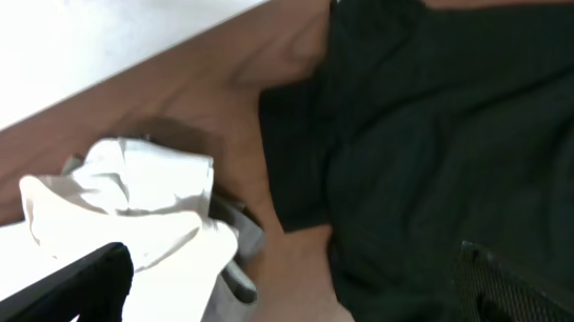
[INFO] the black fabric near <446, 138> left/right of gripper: right
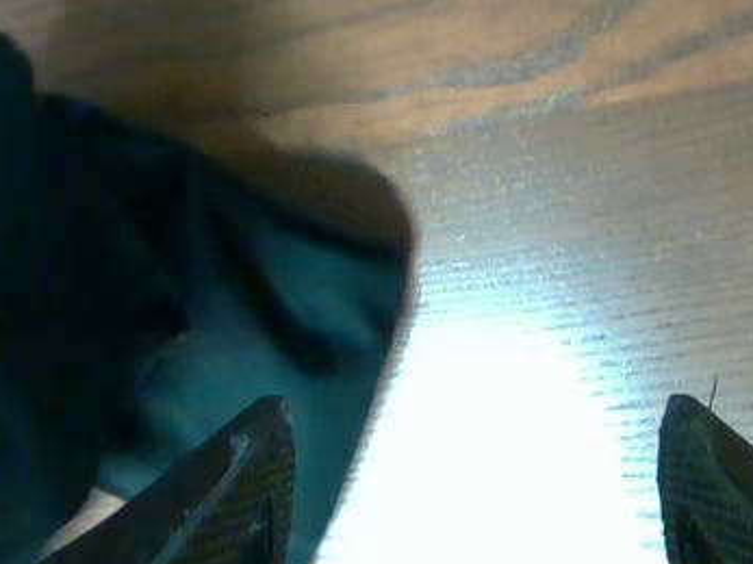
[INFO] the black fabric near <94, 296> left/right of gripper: left
